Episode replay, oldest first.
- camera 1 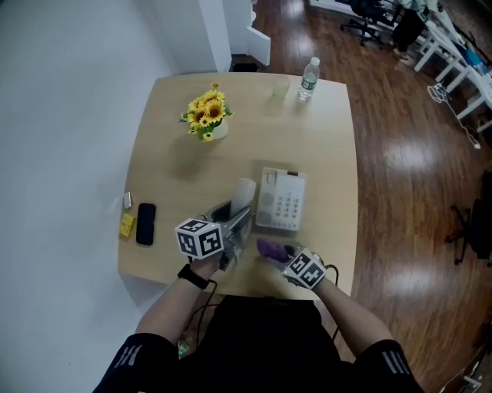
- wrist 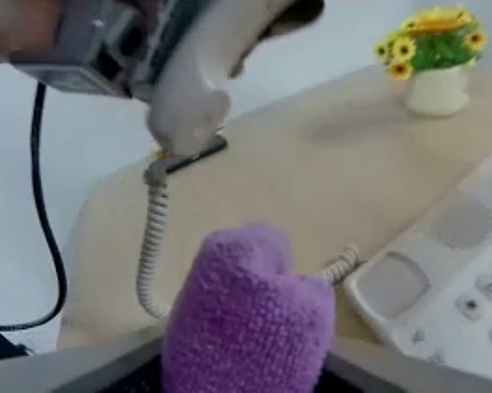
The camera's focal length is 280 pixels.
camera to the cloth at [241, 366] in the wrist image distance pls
6.9 cm.
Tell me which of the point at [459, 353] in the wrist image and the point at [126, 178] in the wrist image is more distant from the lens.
The point at [126, 178] in the wrist image.
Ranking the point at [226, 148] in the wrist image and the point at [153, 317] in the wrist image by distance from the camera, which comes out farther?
The point at [226, 148] in the wrist image.
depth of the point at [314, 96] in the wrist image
70.1 cm.
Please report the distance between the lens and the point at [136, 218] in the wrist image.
44.1 cm.
